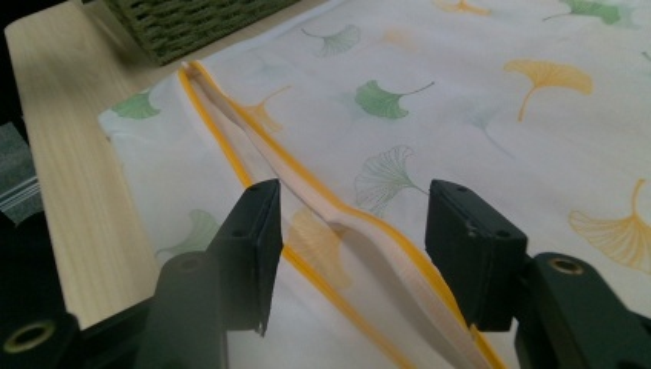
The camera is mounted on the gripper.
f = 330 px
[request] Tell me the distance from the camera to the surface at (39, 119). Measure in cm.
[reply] 29.8
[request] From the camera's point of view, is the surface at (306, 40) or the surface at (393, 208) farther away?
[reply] surface at (306, 40)
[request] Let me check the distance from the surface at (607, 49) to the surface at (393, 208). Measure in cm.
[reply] 22.5
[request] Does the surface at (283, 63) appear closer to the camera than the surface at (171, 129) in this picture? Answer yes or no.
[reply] no
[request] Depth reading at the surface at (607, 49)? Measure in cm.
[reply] 25.9
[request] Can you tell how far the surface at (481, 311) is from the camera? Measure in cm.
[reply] 7.4
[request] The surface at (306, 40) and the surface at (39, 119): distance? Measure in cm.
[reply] 25.3
